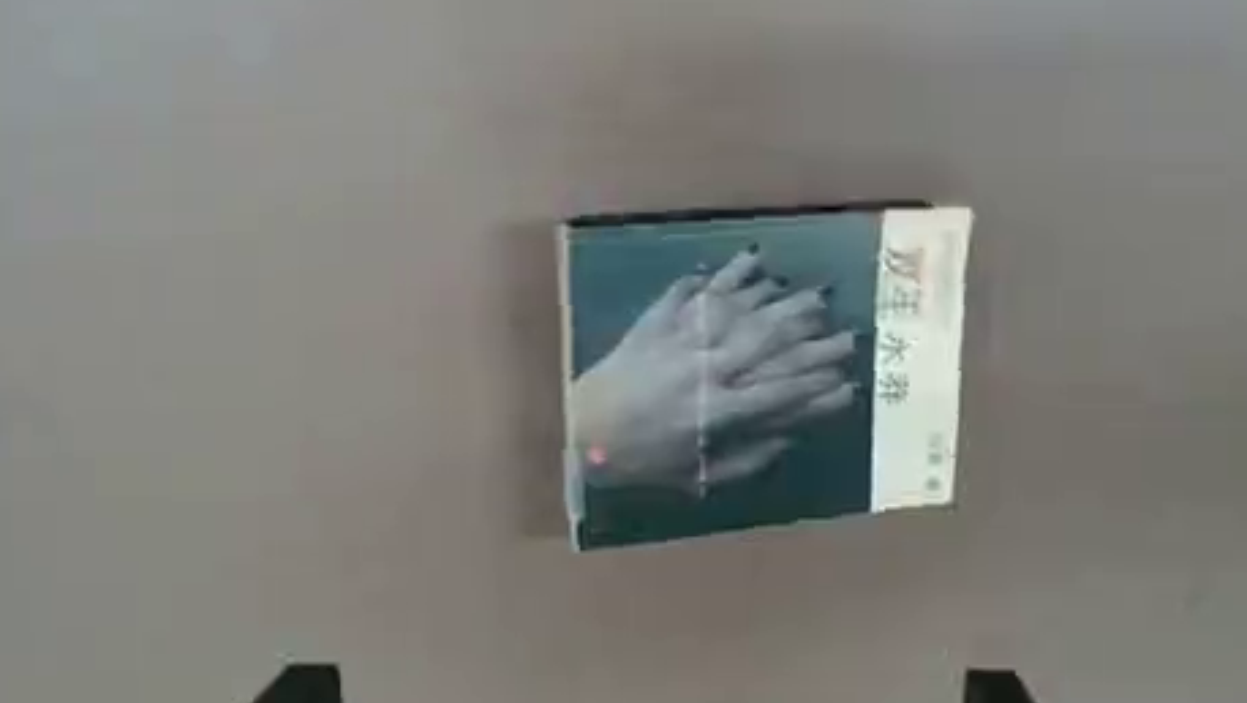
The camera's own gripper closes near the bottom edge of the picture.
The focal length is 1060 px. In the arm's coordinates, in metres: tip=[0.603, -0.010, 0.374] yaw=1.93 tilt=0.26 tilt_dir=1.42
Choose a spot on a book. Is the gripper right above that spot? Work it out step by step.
Book: pixel (760, 355)
Going straight down, the gripper lands at: (531, 256)
Gap right in the picture ≈ 0.109 m
Gap up in the picture ≈ -0.051 m
Picture right, in the arm's axes = (cos(yaw), sin(yaw)) = (cos(1.93), sin(1.93)) = (-0.352, 0.936)
Picture up, in the arm's axes = (-sin(yaw), cos(yaw)) = (-0.936, -0.352)
Move = gap right × picture right + gap up × picture up = 0.109 × (-0.352, 0.936) + (-0.051) × (-0.936, -0.352) = (0.009, 0.120) m
Target = tip + move = (0.603, -0.010) + (0.009, 0.120) = (0.612, 0.110) m
Length of the move = √(0.009² + 0.120²) = 0.120 m
Lined up (within 0.02 m)? 0.120 ≥ 0.02, so no
